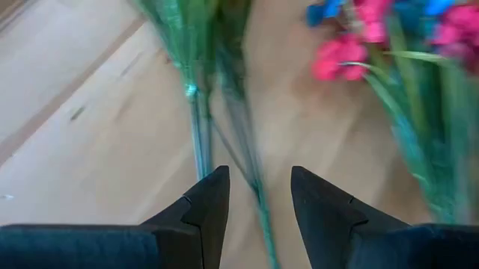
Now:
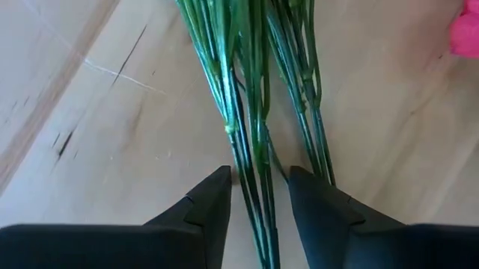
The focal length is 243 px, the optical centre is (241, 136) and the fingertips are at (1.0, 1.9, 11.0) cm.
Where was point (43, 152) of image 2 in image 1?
[61, 116]
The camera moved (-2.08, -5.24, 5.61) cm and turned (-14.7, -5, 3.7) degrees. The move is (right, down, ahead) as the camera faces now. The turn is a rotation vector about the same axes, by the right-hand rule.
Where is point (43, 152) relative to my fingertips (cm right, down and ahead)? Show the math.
Match in image 1: (61, 116)
Lens distortion: small
With the camera's turn undone = (61, 116) rotated by (14.7, 5, -3.7) degrees = (82, 65)
Parallax in y = 65 - 152 = -87 px
Pixels from centre = 65 - 136 = -71 px
Depth = (focal length × move down - pixels from centre × move ahead) / parallax = (243 × (-5.24) - (-71) × 5.61) / (-87) = (-1273.32 - (-398.31)) / (-87) = -875.01 / (-87) = 10.1 cm
Right of the camera ≈ -8.4 cm
Down from the camera ≈ 0.7 cm
From the fingertips = (right, down, depth) - fingertips = (-8.4, 0.7, 10.1) - (1.0, 1.9, 11.0) = (-9.4, -1.2, -0.9) cm
Between the fingers? no
